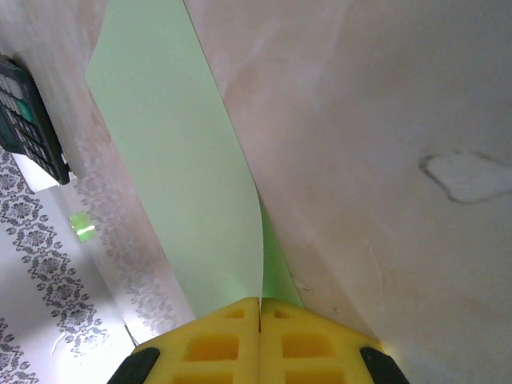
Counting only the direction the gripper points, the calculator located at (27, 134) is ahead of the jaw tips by 25 cm.
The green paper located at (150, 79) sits 8 cm from the gripper's fingertips.
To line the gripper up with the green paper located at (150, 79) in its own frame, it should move 3 cm left and 6 cm up.
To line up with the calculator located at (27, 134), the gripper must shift left.
